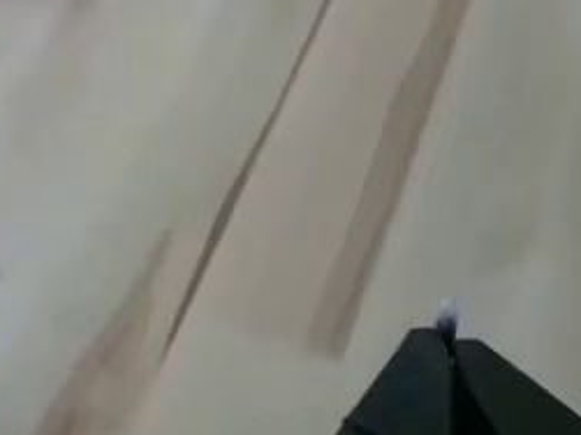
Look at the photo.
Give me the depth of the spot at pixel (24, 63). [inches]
The camera is 10.0 inches from the spot at pixel (24, 63).
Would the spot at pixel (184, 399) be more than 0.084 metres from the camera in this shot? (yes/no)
Yes.
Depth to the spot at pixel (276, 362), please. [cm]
19.2 centimetres, roughly.
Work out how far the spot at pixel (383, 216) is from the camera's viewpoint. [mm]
Its depth is about 208 millimetres.
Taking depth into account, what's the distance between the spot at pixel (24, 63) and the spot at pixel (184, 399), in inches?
approx 5.0 inches
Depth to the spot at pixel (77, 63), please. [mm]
The spot at pixel (77, 63) sits about 251 millimetres away.
